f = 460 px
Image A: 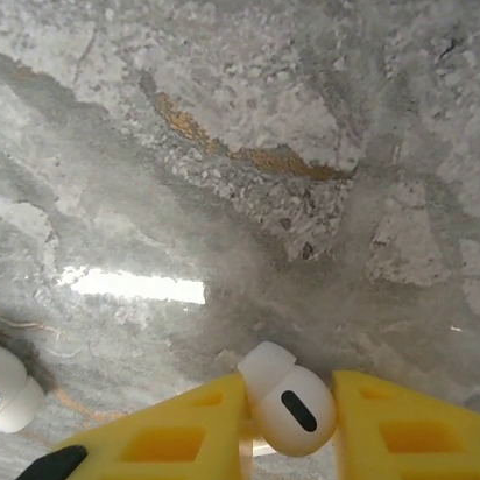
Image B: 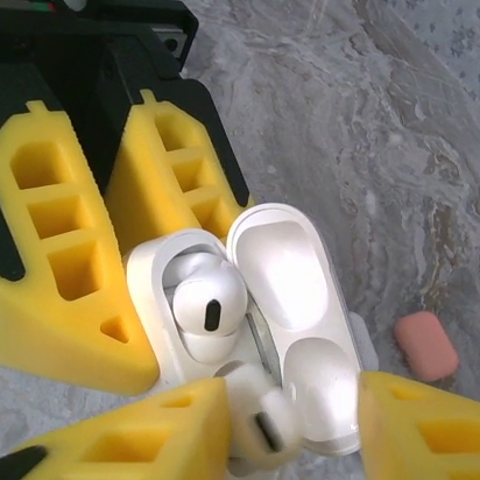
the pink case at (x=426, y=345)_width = 45 mm.
